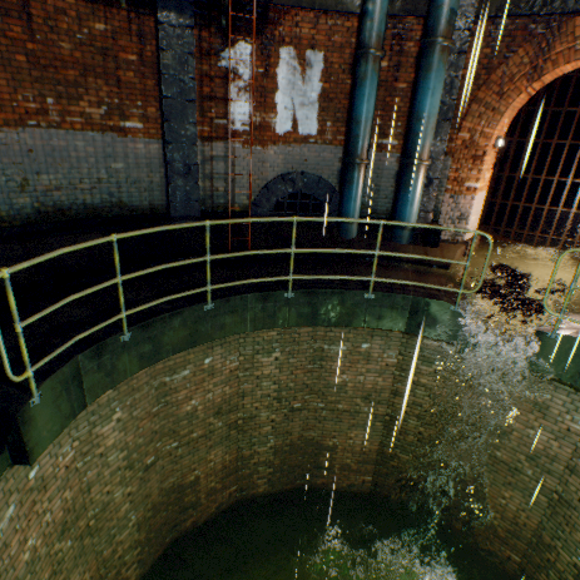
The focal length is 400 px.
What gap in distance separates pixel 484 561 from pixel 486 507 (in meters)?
1.30

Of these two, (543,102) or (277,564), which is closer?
(277,564)

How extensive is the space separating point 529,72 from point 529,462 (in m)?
7.44

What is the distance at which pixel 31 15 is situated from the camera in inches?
258

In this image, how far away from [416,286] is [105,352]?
538 centimetres

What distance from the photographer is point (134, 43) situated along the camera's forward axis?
766cm

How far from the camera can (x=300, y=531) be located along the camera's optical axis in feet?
31.4

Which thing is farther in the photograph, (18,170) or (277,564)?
(277,564)

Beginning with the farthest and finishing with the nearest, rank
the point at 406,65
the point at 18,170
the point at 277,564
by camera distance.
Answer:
the point at 277,564 → the point at 406,65 → the point at 18,170

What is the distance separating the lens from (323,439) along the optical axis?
854 centimetres

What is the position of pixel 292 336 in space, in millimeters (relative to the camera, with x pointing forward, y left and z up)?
(7508, -38, -907)

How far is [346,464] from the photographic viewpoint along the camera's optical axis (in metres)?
8.74

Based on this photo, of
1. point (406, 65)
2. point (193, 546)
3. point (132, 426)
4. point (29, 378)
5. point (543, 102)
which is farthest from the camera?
point (543, 102)

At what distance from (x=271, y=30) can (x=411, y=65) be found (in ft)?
9.83

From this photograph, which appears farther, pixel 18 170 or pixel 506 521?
pixel 506 521

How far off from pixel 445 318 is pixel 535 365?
1.51 meters

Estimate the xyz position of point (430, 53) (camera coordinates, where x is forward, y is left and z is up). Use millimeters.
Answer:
(8355, -2718, 4548)

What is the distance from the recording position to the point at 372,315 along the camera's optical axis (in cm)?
721

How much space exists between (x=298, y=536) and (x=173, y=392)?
5.94 m

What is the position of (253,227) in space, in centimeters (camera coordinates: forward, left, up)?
(954, 86, 141)

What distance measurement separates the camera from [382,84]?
9.14 m

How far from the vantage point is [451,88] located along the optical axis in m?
8.77

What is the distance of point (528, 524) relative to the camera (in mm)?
6963
